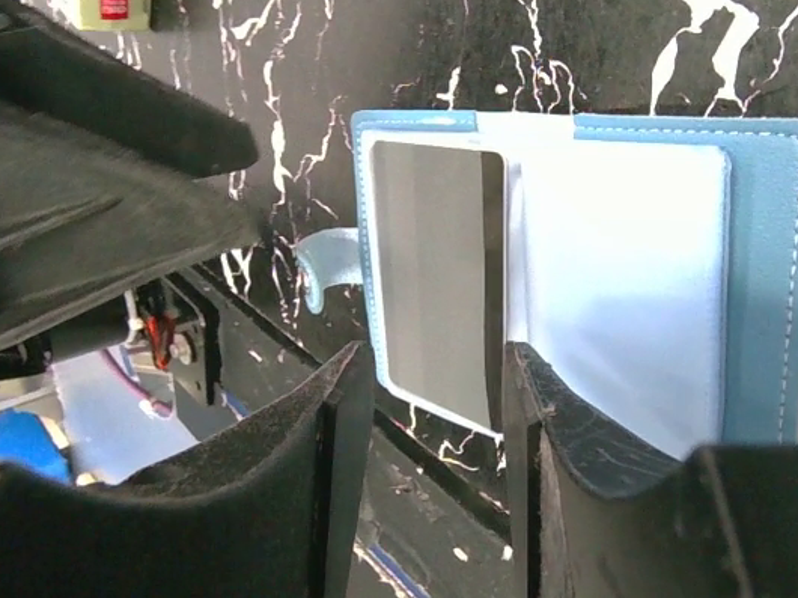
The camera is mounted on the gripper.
Operator: right shift needed to reach the card holder at (746, 324)? Answer yes or no.
Robot: Yes
